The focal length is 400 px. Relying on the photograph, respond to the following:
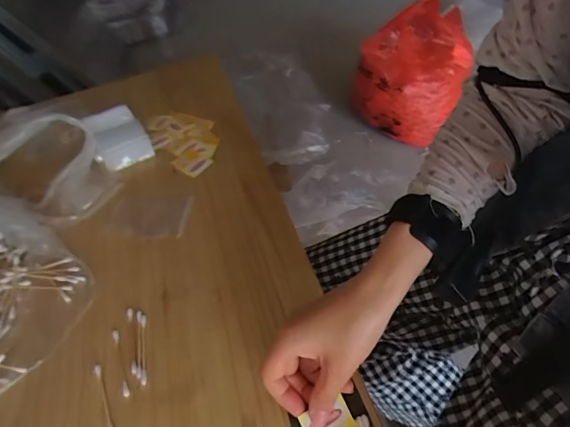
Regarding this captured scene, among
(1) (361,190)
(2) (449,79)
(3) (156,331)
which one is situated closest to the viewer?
(3) (156,331)

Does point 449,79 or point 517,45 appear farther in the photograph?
point 449,79

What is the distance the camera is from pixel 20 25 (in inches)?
50.63

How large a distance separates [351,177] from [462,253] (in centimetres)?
71.7

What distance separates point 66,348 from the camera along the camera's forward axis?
0.409 meters

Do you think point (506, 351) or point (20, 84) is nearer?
point (506, 351)

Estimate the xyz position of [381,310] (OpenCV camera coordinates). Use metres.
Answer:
(0.072, 0.071, 0.289)

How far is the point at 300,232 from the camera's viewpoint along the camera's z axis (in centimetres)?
97.5

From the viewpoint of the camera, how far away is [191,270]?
0.454 m

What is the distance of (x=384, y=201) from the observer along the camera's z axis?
1.059 metres

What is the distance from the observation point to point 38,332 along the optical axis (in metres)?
0.438

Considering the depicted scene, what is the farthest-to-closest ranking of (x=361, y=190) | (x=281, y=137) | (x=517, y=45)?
(x=281, y=137), (x=361, y=190), (x=517, y=45)

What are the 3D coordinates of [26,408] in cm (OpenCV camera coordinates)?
(-23.3, 17.6, 37.8)

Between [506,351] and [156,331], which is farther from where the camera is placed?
[156,331]

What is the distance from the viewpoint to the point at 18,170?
1.983ft

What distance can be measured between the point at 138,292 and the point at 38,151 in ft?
1.177

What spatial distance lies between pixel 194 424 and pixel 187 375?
4.4cm

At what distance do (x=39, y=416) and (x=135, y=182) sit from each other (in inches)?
11.98

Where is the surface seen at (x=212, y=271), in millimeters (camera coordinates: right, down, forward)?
(-79, 65, 448)

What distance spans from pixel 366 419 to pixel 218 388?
130 mm

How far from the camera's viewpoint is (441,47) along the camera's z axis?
1.223m

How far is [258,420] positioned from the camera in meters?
0.335

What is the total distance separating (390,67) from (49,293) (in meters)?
1.111
